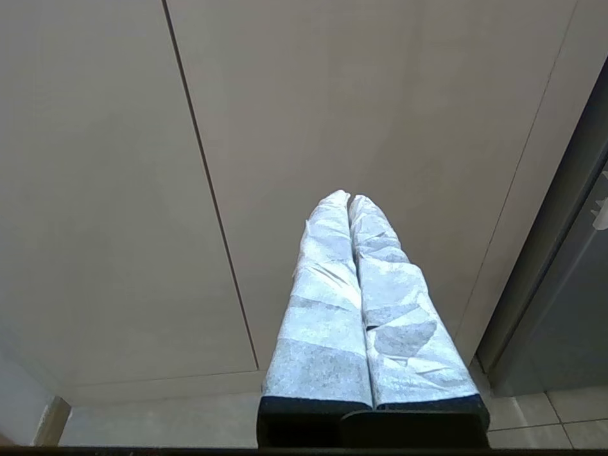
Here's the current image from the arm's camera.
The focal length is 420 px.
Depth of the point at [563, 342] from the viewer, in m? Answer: Approximately 0.897 metres.
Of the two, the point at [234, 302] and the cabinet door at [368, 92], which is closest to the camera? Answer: The cabinet door at [368, 92].
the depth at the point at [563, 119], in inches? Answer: Approximately 22.9 inches.
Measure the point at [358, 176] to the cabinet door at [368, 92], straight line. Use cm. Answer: roughly 13.1 centimetres
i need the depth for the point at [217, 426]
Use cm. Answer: The camera is 98.4 centimetres from the point at [217, 426].
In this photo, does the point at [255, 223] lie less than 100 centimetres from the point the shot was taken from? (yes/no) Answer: Yes
